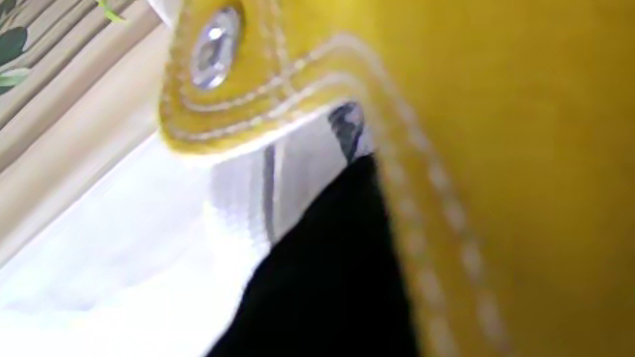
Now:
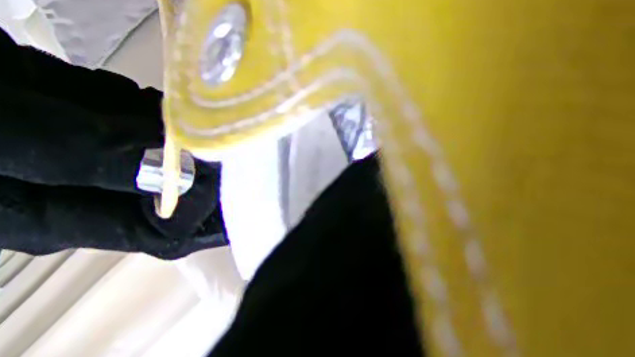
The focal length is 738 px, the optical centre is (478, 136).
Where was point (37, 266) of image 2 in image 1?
[61, 47]
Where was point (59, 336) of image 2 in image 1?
[83, 108]
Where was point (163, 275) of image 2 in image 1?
hidden
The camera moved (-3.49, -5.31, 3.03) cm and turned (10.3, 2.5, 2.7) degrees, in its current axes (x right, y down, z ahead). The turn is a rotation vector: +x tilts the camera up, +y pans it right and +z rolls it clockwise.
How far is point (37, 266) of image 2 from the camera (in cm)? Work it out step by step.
In image 1: (61, 47)
Lens distortion: small
Corrected for the turn = (61, 47) rotated by (-10.3, -2.5, -2.7) degrees = (18, 201)
Shift in y = 201 - 266 = -65 px
Pixels from centre = 201 - 136 = 65 px
Depth = (focal length · move down - pixels from centre · move ahead) / shift = (738 · (-5.31) - 65 · 3.03) / (-65) = (-3918.78 - 196.95) / (-65) = -4115.73 / (-65) = 63.3 cm
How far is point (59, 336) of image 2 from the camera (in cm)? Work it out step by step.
In image 1: (83, 108)
Lens distortion: small
Corrected for the turn = (83, 108) rotated by (-10.3, -2.5, -2.7) degrees = (38, 263)
Shift in y = 263 - 336 = -73 px
Pixels from centre = 263 - 136 = 127 px
Depth = (focal length · move down - pixels from centre · move ahead) / shift = (738 · (-5.31) - 127 · 3.03) / (-73) = (-3918.78 - 384.81) / (-73) = -4303.59 / (-73) = 59.0 cm
